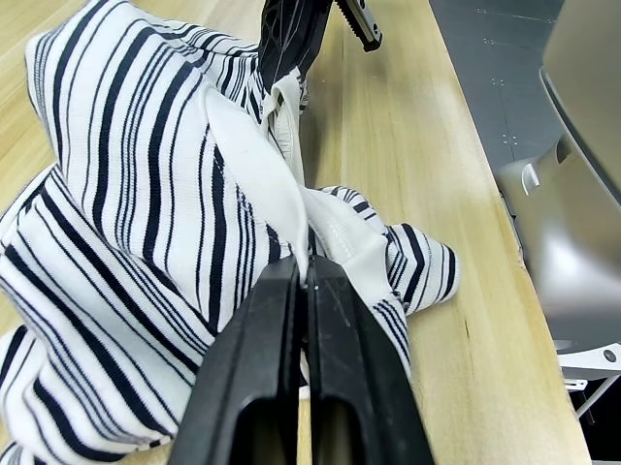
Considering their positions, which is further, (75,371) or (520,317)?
(520,317)

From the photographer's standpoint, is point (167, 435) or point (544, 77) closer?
point (167, 435)

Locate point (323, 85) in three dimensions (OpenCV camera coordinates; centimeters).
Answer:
(0.9, -13.6, 24.4)

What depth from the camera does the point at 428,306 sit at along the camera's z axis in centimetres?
14.0

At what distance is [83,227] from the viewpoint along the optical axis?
0.380ft

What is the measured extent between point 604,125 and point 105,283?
0.206 metres

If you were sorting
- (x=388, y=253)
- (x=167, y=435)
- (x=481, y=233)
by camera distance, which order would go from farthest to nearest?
(x=481, y=233)
(x=388, y=253)
(x=167, y=435)

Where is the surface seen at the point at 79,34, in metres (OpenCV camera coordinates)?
(-0.088, -0.081, 0.109)

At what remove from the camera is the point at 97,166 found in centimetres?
11.3

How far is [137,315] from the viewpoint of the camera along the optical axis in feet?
0.379

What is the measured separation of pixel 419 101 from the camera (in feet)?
0.795

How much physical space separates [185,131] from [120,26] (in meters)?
0.048

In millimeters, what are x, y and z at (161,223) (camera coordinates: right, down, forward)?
(-58, -10, 112)

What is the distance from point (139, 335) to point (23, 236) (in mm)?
59

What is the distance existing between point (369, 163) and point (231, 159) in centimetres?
11.6

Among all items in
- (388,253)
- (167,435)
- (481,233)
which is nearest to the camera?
(167,435)

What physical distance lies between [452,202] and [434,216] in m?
0.018

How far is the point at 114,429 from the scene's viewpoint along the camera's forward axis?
0.309 feet

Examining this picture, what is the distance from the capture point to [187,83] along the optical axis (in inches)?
4.54

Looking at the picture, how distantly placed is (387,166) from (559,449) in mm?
166

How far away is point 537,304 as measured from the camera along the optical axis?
14.7cm

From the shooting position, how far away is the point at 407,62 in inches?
10.82
